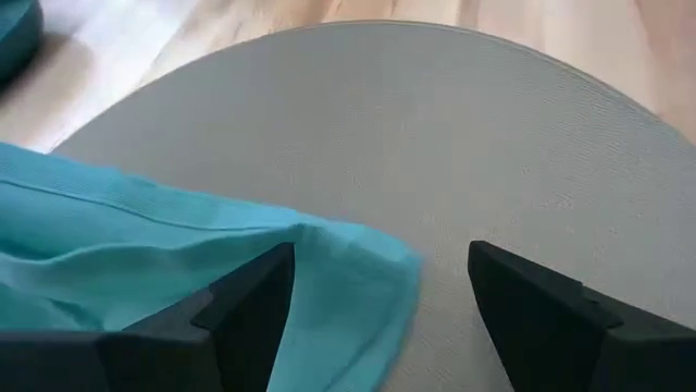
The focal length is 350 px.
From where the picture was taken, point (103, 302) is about 14.4 cm away.
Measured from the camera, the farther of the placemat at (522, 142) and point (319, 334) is the placemat at (522, 142).
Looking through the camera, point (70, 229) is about 14.6 cm away.
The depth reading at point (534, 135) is 14.8 cm.
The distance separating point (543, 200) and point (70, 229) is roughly 19.1 cm.
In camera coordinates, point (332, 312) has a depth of 12.6 cm.
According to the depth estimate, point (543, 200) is 13.1 cm from the camera.
